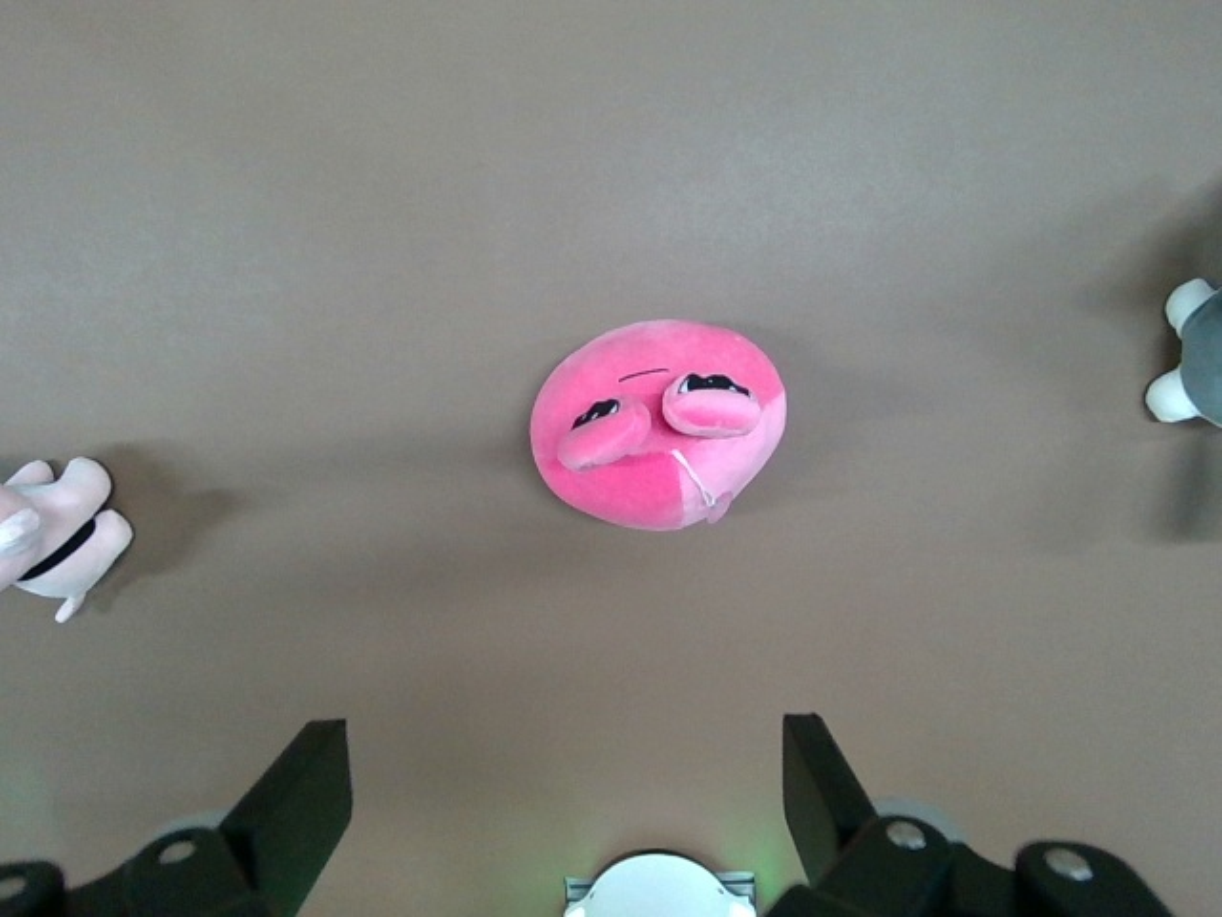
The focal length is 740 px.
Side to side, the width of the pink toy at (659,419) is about 19.0 cm.
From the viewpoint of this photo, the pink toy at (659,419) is 47.0 cm away.
